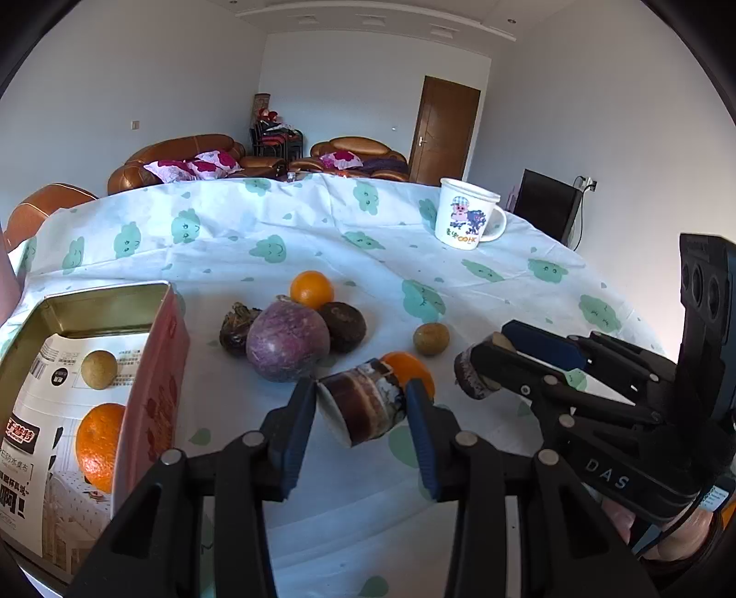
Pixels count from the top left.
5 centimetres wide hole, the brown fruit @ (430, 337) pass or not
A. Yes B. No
A
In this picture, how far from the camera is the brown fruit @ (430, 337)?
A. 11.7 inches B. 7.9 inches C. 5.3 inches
B
